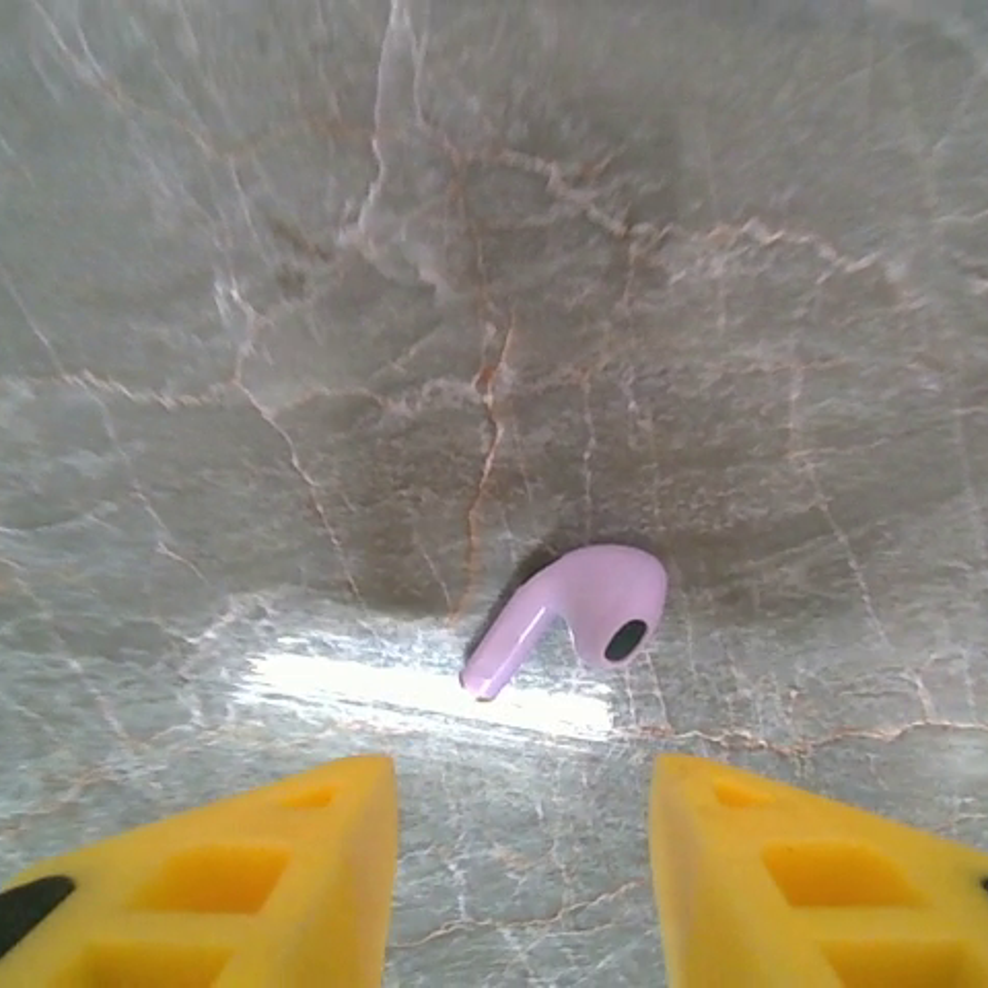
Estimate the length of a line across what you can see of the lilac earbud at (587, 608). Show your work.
Physical size ≈ 2.8 cm
Edge pixels: (479, 638), (668, 587)
Size in pixels = √((668 - 479)² + (638 - 587)²) = 196 px
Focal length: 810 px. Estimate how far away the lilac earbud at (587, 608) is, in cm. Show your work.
Depth = focal length × physical size / size in pixels = 810 × 2.8 / 196 = 11.6 cm
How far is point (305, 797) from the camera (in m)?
0.079
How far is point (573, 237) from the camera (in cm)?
9.6
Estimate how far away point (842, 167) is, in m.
0.093
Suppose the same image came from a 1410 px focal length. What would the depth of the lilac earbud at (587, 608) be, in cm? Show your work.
Depth = focal length × physical size / size in pixels = 1410 × 2.8 / 196 = 20.1 cm
